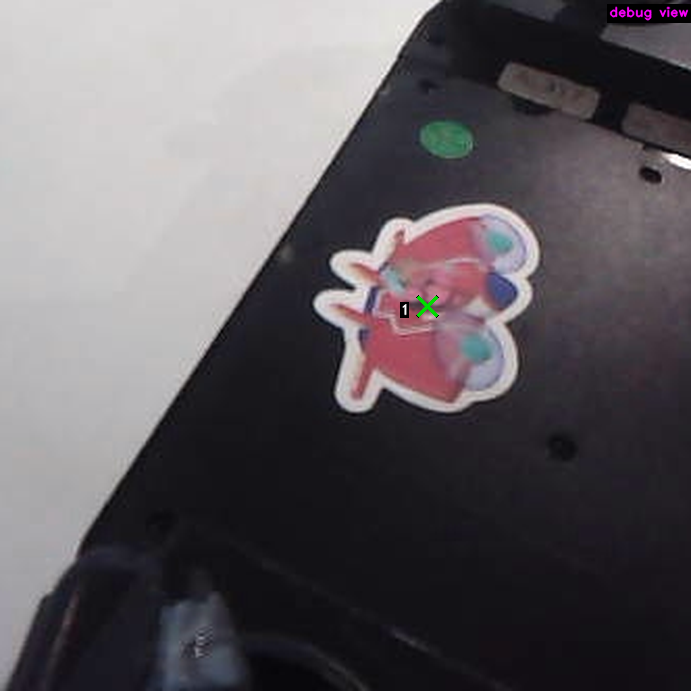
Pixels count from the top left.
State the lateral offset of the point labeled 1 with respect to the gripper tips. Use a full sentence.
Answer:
Relative to the jaws, the side-to-side position of the point labeled 1 is 3.6 cm to the right.
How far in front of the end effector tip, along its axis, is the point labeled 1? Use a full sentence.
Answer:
Along the gripper's pointing direction, the point labeled 1 lies ahead of the fingertips by 6.7 cm.
